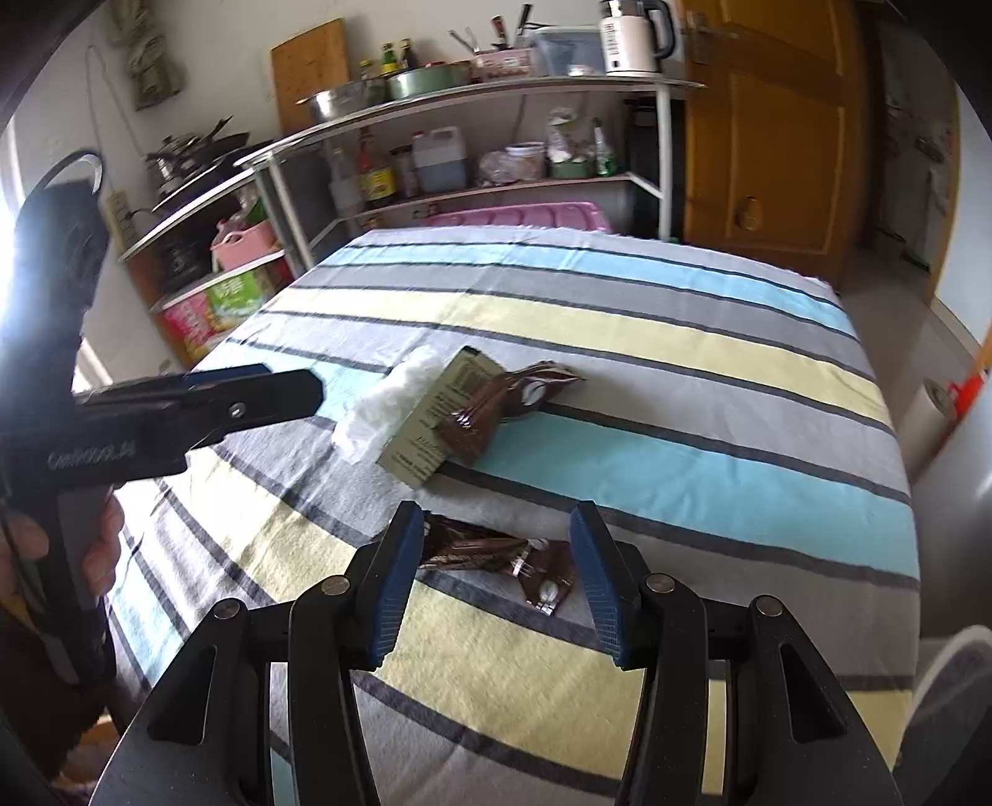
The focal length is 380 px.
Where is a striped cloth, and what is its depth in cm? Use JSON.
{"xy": [728, 438], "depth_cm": 16.4}
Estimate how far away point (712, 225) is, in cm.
93.1
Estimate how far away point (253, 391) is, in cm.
11.1
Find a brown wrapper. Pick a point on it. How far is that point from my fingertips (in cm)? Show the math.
Where the fingertips would meet: at (497, 522), depth ≈ 12.9 cm
Brown wrapper: at (518, 393), depth ≈ 18.2 cm
Ahead = object depth - fingertip depth = 18.2 - 12.9 = 5.3 cm
Right of the fingertips ≈ 1.1 cm
Down from the fingertips ≈ -4.8 cm
Total distance = sqrt(ahead^2 + right^2 + down^2) = sqrt(5.3^2 + 1.1^2 + (-4.8)^2) = 7.2 cm
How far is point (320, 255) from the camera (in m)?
0.976
